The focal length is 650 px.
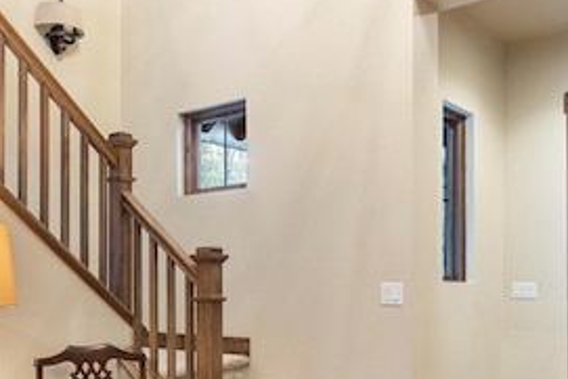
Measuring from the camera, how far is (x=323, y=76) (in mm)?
3951

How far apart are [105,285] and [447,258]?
8.62 feet

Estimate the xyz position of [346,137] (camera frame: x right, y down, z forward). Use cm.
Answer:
(31, -27, 385)

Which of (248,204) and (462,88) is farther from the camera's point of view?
(462,88)

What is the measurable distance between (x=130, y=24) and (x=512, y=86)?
2.90 meters

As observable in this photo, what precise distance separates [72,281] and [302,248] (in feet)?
4.86

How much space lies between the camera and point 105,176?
3472mm

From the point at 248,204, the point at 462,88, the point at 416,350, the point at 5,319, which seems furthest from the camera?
the point at 462,88

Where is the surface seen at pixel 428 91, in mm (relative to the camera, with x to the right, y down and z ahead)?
(720, -497, 3838)

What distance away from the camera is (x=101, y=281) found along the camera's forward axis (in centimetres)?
314

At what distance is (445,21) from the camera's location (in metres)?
4.85

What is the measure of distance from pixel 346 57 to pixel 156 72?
1.45 meters

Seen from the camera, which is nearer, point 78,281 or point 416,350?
point 78,281

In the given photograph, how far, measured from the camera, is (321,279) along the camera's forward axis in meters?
3.82

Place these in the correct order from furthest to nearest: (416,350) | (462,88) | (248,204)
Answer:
(462,88) > (248,204) > (416,350)

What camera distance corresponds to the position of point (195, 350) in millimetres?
2896

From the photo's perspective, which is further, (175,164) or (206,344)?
(175,164)

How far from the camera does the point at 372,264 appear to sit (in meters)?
3.68

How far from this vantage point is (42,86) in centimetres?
292

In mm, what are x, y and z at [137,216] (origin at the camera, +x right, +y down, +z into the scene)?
(-720, 129, 3141)

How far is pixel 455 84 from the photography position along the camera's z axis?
488cm

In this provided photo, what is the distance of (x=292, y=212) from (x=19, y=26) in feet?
7.13

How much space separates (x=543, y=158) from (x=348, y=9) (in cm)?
224
